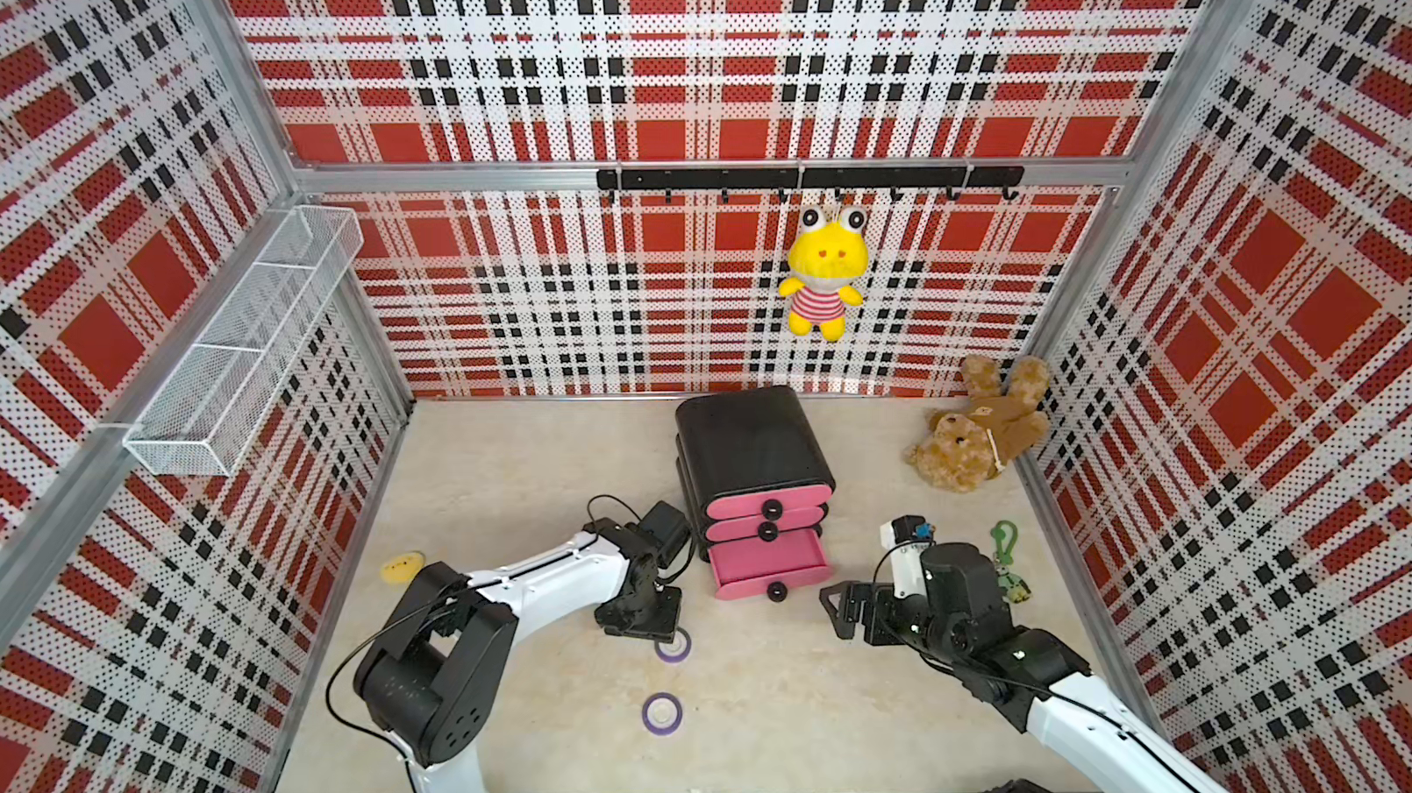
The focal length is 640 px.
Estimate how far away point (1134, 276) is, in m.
0.947
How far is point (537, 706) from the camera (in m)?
0.879
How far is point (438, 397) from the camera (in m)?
1.286
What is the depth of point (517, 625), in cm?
49.6
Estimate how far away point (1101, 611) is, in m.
1.008
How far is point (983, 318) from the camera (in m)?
1.149
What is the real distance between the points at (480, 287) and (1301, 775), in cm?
126.5
